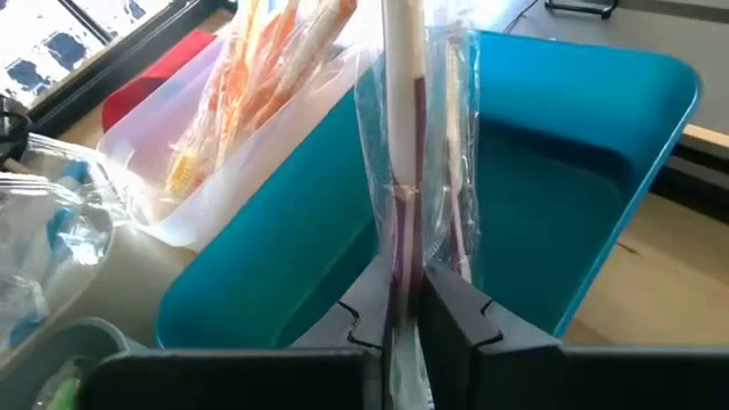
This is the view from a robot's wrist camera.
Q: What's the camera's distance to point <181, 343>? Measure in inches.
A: I'd estimate 5.9 inches.
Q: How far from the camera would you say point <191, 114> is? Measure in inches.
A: The camera is 9.9 inches from point <191, 114>.
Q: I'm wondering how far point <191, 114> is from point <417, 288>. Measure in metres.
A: Straight line: 0.228 metres.
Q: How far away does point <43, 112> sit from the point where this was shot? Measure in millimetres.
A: Roughly 462 millimetres.
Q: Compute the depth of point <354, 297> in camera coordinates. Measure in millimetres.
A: Roughly 75 millimetres from the viewpoint.
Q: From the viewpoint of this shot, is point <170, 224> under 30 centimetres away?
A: yes
